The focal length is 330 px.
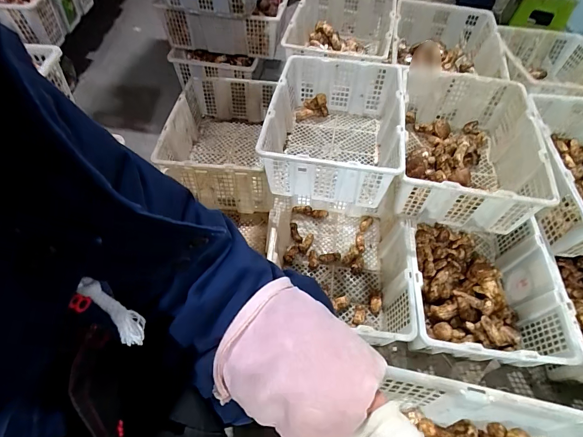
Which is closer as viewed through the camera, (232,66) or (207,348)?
(207,348)

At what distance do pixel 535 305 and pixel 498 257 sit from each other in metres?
0.216

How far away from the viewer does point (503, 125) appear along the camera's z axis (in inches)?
40.70

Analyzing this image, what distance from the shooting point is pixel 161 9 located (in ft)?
4.297

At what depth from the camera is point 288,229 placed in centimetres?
104.5

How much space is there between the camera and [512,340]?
2.730 ft

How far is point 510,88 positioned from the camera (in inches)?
39.89

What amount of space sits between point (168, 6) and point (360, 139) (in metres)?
0.885

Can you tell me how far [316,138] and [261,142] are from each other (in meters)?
0.331

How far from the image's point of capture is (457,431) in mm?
520

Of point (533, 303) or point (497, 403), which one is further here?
point (533, 303)

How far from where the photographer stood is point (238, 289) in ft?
1.006

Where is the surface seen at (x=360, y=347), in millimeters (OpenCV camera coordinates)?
(62, 116, 296)

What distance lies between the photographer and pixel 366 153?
40.64 inches

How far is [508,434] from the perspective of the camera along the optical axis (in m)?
0.481

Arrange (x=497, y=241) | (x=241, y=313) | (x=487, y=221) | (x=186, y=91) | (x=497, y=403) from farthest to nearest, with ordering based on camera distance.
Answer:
1. (x=186, y=91)
2. (x=497, y=241)
3. (x=487, y=221)
4. (x=497, y=403)
5. (x=241, y=313)

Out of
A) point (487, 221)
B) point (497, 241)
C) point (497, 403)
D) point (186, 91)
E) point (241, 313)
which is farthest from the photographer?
point (186, 91)

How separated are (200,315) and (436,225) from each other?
0.931 metres

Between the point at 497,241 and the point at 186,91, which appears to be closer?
the point at 497,241

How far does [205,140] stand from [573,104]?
1220mm

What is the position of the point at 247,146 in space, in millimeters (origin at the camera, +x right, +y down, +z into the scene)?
(-169, -273, 1285)

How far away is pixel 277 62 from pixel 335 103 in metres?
0.617

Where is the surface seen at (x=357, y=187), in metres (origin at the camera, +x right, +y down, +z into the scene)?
(0.168, -0.078, 0.845)
